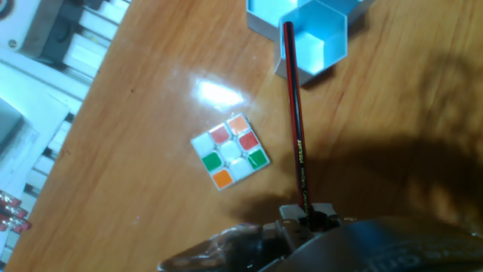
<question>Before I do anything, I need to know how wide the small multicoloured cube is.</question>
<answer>54 mm</answer>
